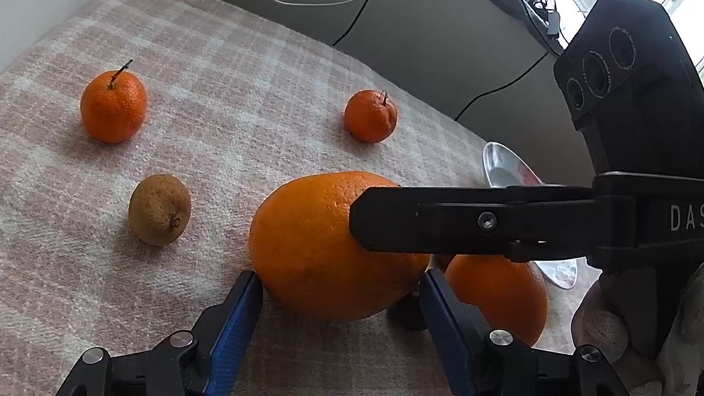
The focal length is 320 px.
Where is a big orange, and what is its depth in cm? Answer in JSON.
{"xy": [308, 261], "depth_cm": 9.8}
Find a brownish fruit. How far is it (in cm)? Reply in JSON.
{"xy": [160, 202], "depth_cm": 10.8}
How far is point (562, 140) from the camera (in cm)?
57.5
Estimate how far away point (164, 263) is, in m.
0.117
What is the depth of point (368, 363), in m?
0.140
